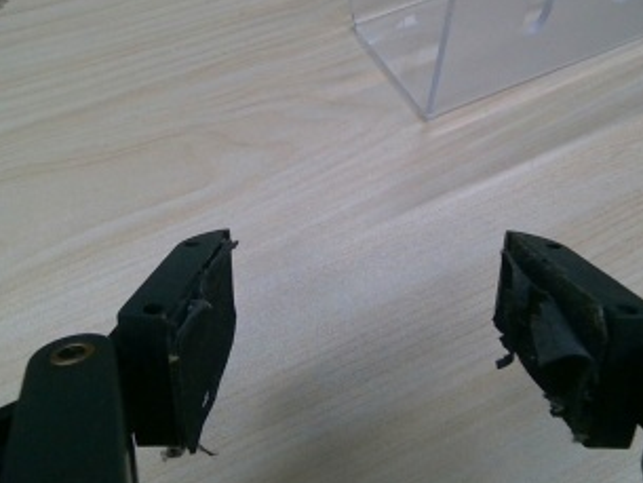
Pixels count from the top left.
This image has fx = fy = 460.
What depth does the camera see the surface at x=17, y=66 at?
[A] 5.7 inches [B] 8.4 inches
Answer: B
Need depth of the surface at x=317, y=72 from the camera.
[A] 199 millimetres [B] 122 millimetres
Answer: A
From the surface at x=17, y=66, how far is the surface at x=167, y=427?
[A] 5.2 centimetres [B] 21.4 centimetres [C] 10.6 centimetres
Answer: B
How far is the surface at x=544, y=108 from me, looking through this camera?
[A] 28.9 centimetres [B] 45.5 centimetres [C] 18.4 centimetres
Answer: C
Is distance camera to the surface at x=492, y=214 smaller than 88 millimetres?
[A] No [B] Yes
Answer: A
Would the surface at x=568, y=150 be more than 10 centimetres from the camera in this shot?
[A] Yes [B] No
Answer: A
